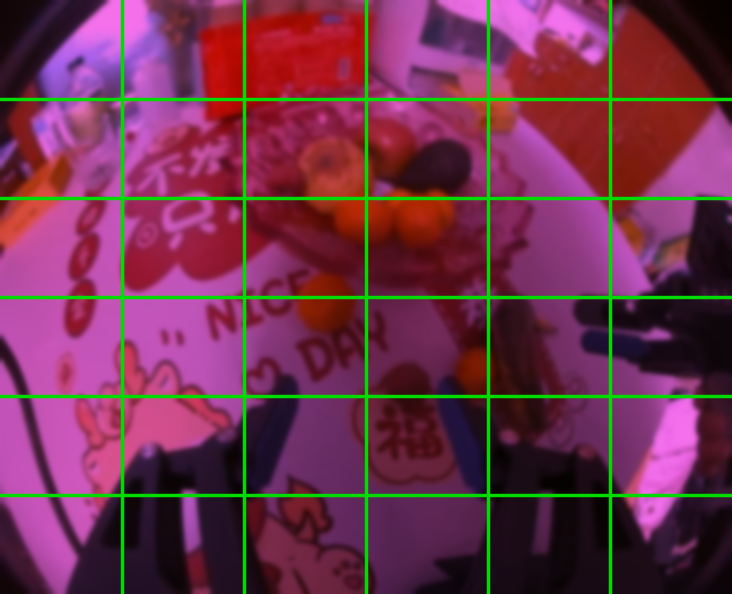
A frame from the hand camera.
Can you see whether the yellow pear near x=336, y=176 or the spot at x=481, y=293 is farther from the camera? The spot at x=481, y=293
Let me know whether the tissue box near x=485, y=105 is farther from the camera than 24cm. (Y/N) Y
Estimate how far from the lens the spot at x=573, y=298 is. Approx. 27.5cm
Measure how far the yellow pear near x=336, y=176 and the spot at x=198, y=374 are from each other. Approx. 18.4cm
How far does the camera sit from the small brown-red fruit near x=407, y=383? Approx. 17.8cm
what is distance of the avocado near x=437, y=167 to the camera Approx. 22.7cm
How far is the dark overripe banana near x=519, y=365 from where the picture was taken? Approx. 16.5cm
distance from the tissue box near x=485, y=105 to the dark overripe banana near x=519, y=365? Approx. 42.6cm
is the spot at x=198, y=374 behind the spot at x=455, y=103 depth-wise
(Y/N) N
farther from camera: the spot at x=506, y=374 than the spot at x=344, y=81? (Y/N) N
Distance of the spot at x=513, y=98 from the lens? Approx. 36.1cm
